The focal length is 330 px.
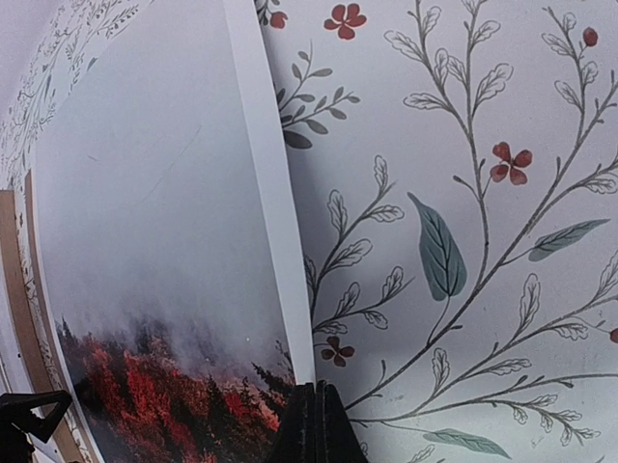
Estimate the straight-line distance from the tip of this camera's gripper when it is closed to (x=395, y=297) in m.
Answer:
0.041

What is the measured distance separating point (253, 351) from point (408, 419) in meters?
0.067

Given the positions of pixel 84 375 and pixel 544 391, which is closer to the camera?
pixel 544 391

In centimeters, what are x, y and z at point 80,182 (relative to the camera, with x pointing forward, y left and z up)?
(19.4, 16.4, 3.3)

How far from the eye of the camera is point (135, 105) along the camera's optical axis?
16.2 cm

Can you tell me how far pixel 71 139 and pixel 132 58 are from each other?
0.303 feet

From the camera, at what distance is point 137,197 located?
16.0cm

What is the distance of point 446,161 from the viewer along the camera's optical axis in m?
0.095

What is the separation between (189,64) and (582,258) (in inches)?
7.16

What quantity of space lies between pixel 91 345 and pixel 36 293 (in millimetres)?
142

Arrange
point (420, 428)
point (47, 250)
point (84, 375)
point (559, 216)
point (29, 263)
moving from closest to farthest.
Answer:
point (559, 216), point (420, 428), point (84, 375), point (47, 250), point (29, 263)

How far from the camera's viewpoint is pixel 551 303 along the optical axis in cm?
8.1

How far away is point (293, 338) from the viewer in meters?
0.120

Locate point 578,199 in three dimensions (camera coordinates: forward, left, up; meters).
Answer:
(0.077, -0.082, 0.009)

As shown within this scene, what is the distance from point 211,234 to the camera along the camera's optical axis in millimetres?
135

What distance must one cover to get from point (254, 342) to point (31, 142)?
0.346 meters

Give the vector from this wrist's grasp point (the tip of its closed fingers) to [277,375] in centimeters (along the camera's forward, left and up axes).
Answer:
(3.1, 1.5, -0.7)

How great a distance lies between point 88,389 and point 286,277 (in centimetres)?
23.2

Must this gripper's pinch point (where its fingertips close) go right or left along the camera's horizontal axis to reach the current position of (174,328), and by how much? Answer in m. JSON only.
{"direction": "left", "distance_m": 0.069}

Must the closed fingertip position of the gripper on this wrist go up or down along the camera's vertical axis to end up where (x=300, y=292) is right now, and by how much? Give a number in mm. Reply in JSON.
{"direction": "up", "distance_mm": 29}

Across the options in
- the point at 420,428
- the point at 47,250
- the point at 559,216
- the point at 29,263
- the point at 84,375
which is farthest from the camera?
the point at 29,263

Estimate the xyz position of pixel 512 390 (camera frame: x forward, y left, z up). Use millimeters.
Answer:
(86, -67, -53)

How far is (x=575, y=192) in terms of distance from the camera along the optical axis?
0.253ft

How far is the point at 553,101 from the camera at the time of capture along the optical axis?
78mm

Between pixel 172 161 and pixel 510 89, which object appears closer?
pixel 510 89

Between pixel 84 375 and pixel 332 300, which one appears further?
pixel 84 375

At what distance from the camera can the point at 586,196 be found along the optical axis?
76mm
